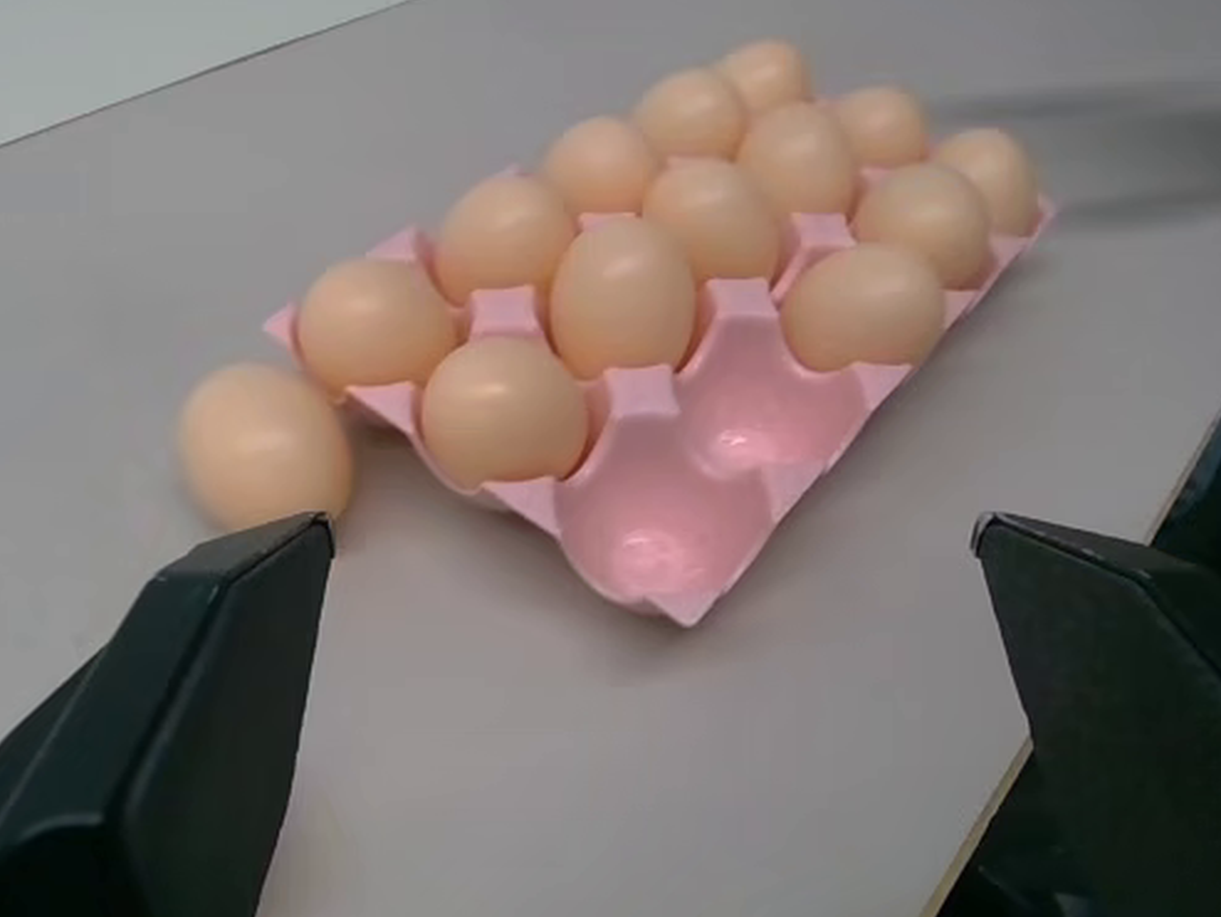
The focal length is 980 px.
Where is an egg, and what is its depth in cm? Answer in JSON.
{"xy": [505, 416], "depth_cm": 21.6}
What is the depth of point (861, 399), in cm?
24.2
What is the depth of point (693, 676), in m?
0.222
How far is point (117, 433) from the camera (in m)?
0.256
